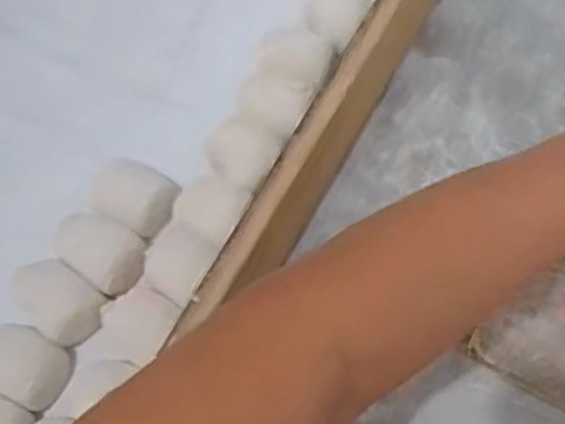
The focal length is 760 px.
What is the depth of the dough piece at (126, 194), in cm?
57.8
